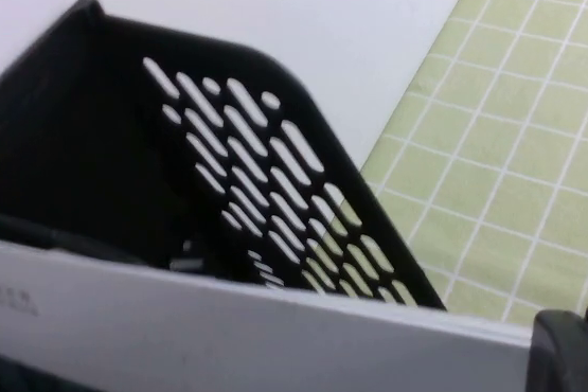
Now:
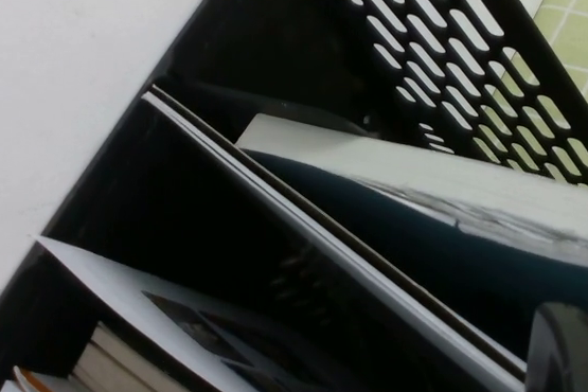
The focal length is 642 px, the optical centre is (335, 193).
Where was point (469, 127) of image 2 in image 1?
[297, 260]
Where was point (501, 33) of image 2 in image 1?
[322, 169]
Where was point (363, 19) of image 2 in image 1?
[183, 136]
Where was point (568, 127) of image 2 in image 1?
[391, 270]
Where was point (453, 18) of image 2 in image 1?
[274, 147]
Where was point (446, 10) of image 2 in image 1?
[267, 137]
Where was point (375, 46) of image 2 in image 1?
[197, 166]
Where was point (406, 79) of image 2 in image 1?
[231, 205]
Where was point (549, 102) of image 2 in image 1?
[372, 243]
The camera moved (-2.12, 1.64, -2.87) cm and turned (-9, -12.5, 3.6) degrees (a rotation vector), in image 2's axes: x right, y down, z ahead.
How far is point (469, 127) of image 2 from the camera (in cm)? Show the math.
Same point in image 1: (297, 260)
Lens distortion: small
Without the rotation = (297, 260) rotated by (9, 12.5, -3.6) degrees = (439, 157)
Parallax in x = 439 - 469 = -30 px
Pixels from centre = 439 - 335 = 104 px
Depth = (focal length * move right - pixels from centre * move ahead) / parallax = (642 * (-2.12) - 104 * (-2.87)) / (-30) = (-1361.04 - (-298.48)) / (-30) = -1062.56 / (-30) = 35.4 cm
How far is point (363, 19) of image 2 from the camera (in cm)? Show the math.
Same point in image 1: (183, 136)
Lens distortion: small
Without the rotation = (183, 136) rotated by (9, 12.5, -3.6) degrees = (318, 40)
Parallax in x = 318 - 363 = -45 px
Pixels from centre = 318 - 335 = -17 px
Depth = (focal length * move right - pixels from centre * move ahead) / parallax = (642 * (-2.12) - (-17) * (-2.87)) / (-45) = (-1361.04 - 48.79) / (-45) = -1409.83 / (-45) = 31.3 cm
